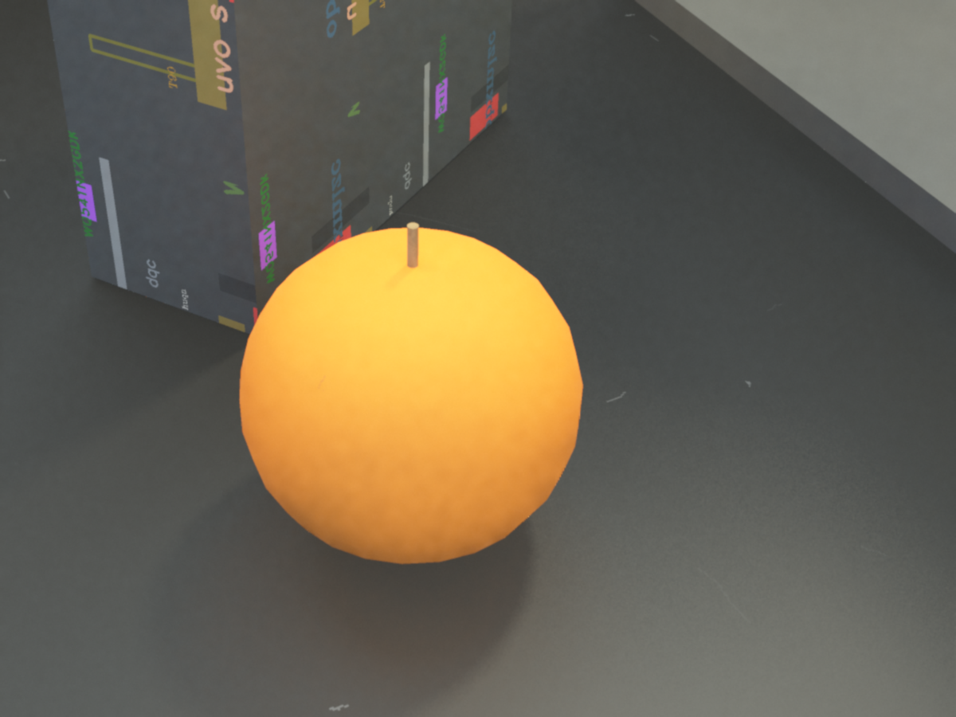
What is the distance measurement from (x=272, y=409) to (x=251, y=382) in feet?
0.04

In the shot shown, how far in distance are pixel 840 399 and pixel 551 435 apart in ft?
0.40

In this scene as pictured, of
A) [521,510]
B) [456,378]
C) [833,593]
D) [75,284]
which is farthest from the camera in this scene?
[75,284]

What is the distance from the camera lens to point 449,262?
316mm

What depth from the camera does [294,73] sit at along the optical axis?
384 mm

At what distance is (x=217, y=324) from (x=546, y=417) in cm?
14.1

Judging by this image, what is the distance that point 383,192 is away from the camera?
0.45m

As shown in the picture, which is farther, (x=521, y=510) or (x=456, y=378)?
(x=521, y=510)

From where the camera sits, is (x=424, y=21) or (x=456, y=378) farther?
(x=424, y=21)

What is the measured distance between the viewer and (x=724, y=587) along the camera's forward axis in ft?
1.12

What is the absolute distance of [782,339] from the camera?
0.42 metres

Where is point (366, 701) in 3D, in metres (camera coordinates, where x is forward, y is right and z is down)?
(0.312, -0.024, 0.075)

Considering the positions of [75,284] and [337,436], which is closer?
[337,436]

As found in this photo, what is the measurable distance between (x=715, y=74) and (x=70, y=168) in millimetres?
244

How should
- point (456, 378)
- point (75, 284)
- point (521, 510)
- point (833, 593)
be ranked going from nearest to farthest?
1. point (456, 378)
2. point (521, 510)
3. point (833, 593)
4. point (75, 284)

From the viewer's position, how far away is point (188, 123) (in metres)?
0.38

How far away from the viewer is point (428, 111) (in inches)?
18.32

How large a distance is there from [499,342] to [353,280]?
35 millimetres

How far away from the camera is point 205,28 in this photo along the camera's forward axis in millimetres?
357

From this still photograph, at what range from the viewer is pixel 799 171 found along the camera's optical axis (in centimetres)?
49.8

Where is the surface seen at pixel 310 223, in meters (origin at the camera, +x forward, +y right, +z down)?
(0.418, -0.049, -0.039)

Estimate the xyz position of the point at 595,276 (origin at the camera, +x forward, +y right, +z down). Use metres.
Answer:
(0.443, 0.036, -0.025)

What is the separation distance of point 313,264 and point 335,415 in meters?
0.04
